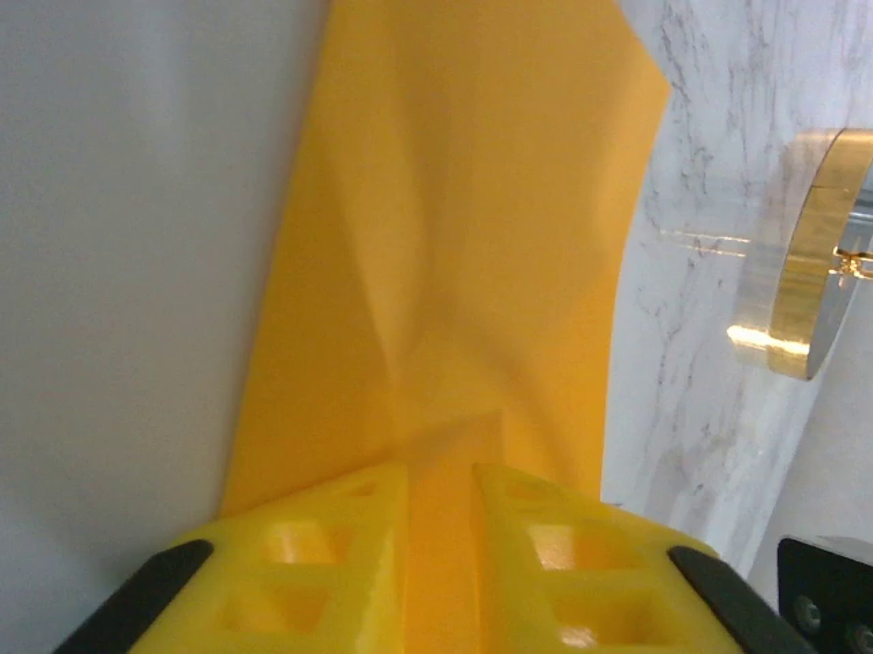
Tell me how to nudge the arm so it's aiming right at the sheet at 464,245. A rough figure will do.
right 0 cm, then up 4 cm

